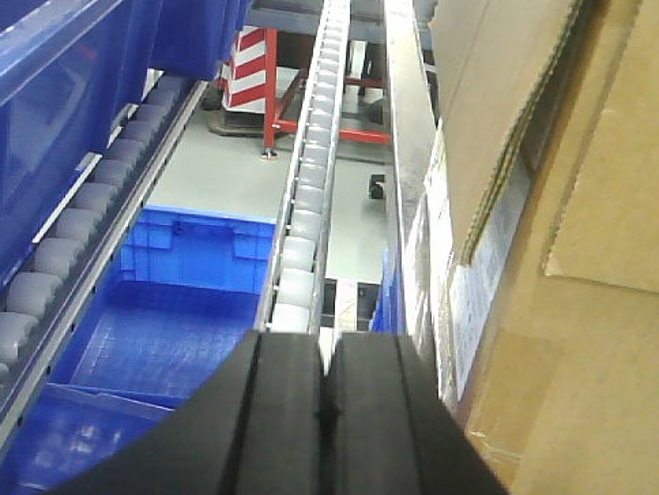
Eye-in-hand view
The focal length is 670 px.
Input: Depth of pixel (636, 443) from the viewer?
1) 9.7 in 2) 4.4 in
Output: 1) 9.7 in
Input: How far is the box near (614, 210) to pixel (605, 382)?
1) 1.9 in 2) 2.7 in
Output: 2) 2.7 in
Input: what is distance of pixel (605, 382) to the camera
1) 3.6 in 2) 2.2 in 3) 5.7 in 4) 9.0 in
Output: 4) 9.0 in
